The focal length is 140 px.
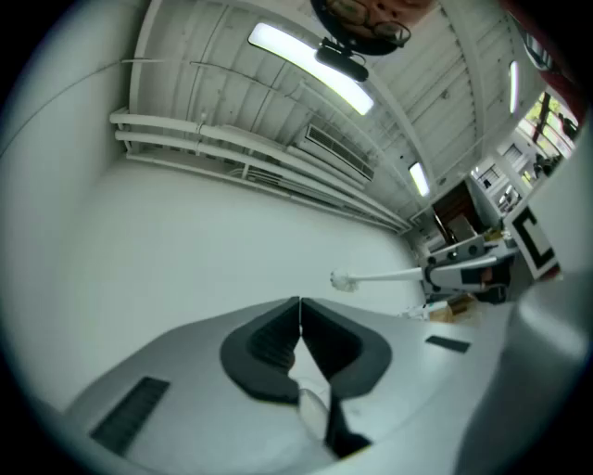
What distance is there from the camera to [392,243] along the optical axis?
9.006ft

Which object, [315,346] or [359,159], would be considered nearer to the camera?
[315,346]

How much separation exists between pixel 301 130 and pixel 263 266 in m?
1.32

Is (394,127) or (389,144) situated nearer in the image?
(394,127)

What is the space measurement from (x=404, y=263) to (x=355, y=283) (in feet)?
11.06

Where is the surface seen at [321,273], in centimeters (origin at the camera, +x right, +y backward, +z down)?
(23.5, -135.3, 36.7)

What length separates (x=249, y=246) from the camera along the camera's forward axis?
107.5cm

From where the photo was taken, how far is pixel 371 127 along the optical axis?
1239 millimetres

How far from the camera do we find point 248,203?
1249 millimetres

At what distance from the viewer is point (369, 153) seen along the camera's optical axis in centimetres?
152.5

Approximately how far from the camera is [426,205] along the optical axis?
257.9cm

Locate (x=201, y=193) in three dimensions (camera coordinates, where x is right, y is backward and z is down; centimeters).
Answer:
(-81.3, -102.5, -36.5)

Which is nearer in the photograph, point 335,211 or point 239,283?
point 239,283

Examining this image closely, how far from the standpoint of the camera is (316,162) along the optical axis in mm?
1346

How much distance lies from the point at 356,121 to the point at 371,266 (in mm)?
1881

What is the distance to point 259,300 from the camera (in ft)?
3.05

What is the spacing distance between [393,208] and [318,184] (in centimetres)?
214.1

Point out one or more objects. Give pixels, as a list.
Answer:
- brush [371, 276]
